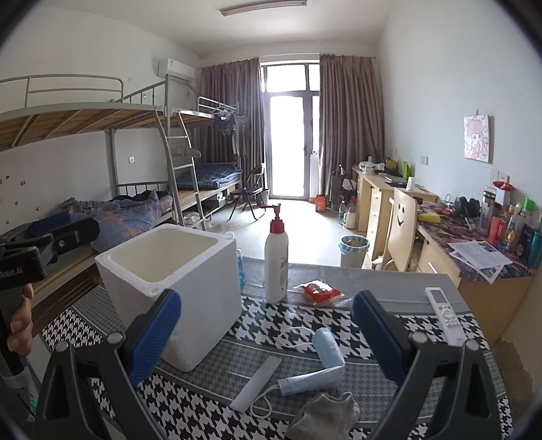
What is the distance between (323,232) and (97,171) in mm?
2891

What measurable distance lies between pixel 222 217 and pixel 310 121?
228.9 centimetres

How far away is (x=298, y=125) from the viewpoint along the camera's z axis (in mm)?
3701

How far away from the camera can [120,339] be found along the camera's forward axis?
59 millimetres

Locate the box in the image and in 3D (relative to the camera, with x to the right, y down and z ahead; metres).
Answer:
(173,280), at (-0.113, 0.069, 0.230)

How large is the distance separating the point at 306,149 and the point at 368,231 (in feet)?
7.319

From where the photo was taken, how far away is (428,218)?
85.9 cm

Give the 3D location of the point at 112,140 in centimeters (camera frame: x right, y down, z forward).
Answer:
(-194.5, -101.1, 205.7)

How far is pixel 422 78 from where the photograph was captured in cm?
147.5

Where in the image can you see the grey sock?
[323, 419]

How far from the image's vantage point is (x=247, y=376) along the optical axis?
0.261 m

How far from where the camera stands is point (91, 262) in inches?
44.76

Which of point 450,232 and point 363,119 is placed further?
point 363,119

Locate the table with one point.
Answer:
(391, 280)

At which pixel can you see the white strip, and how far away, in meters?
(255, 383), 0.243 meters

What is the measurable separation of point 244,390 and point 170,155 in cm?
195.3

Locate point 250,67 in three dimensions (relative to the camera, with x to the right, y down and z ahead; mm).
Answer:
(-354, -2833, 3321)

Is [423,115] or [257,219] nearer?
[423,115]

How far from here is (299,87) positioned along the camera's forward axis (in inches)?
136.92

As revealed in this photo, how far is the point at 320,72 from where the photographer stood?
310.6cm

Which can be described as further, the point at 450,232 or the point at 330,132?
the point at 330,132
